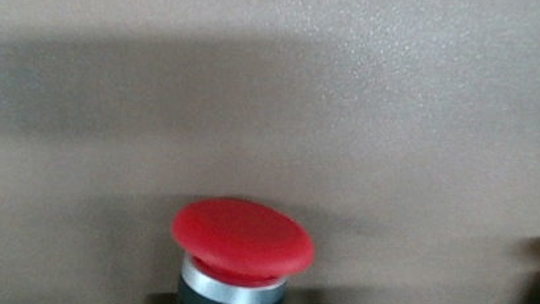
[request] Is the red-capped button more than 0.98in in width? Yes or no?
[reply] yes
